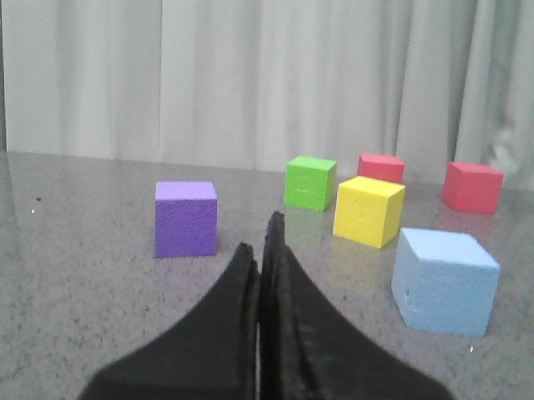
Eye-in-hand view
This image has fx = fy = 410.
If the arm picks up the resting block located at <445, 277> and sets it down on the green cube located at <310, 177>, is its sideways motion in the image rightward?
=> No.
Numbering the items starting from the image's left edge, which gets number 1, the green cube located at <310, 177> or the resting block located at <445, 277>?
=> The green cube.
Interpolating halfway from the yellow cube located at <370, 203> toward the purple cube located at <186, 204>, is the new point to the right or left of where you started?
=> Left.
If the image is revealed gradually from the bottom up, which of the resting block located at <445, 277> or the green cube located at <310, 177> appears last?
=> The green cube.
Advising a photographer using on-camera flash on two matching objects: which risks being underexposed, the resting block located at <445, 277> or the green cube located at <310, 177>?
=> The green cube.
